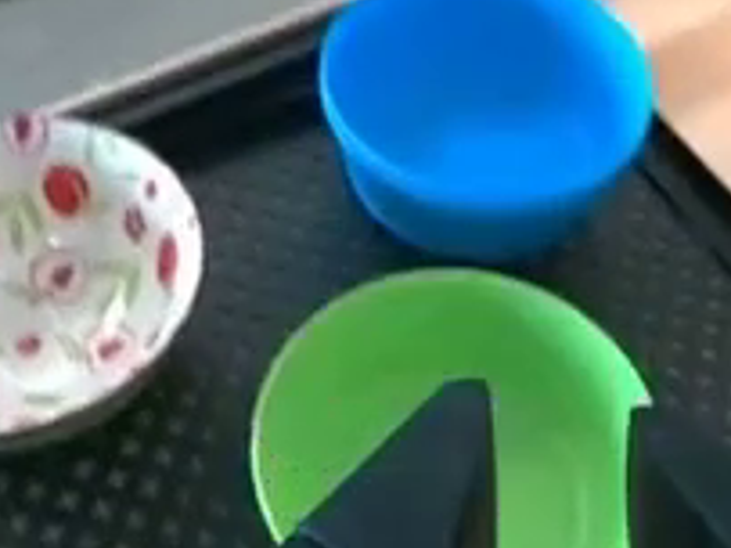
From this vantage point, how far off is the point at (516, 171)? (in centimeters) 44.7 cm
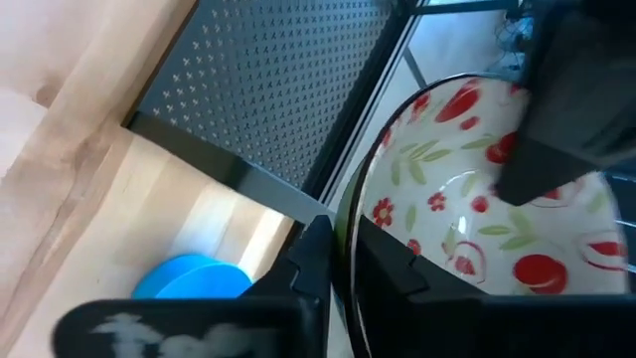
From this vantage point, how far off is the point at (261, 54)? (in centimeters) 31.1 cm
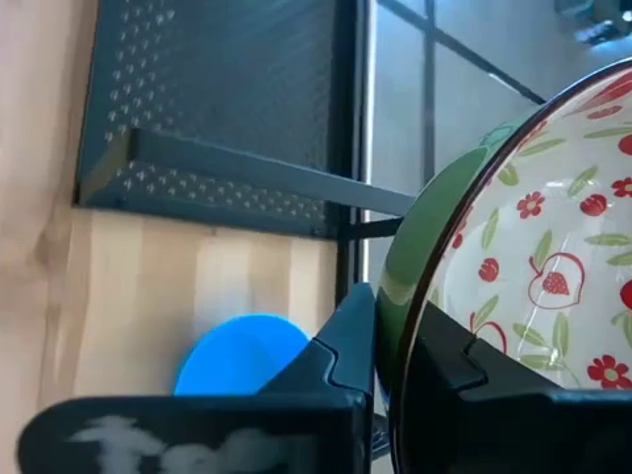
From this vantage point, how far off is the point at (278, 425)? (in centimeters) 3.6 cm
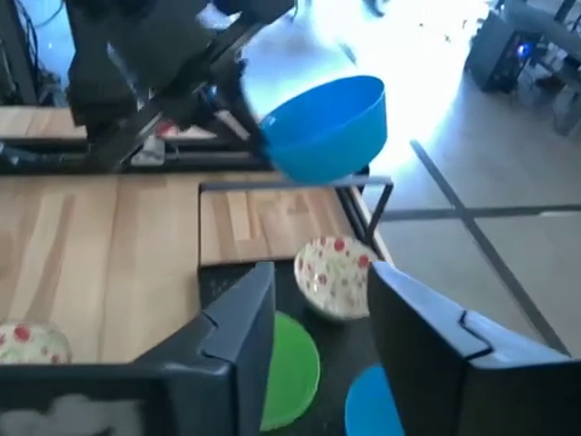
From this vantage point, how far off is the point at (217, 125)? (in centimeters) 29.3 cm
